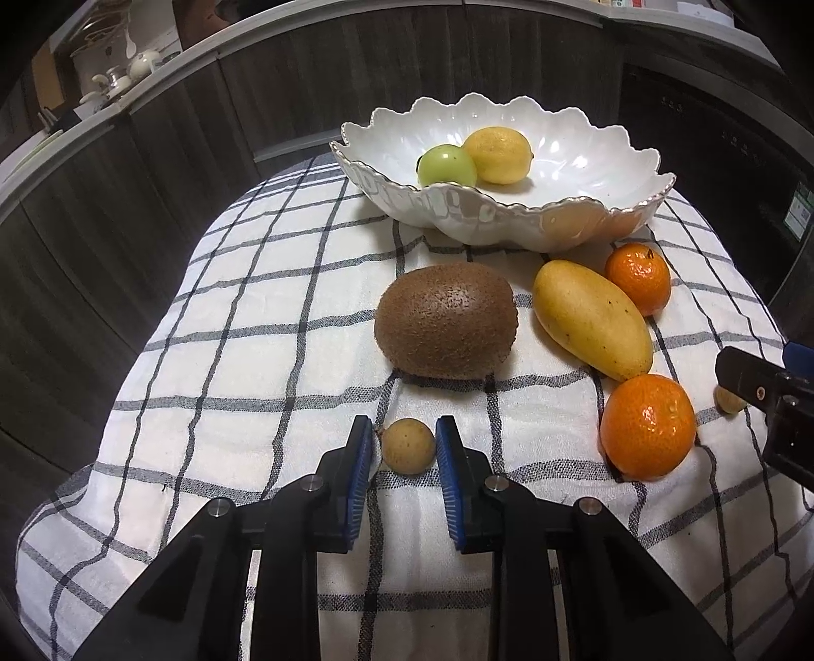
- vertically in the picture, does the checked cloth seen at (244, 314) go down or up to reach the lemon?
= up
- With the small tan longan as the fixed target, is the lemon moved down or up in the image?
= down
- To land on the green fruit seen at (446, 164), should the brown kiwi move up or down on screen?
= up
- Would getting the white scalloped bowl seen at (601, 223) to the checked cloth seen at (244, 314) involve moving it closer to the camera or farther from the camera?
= farther
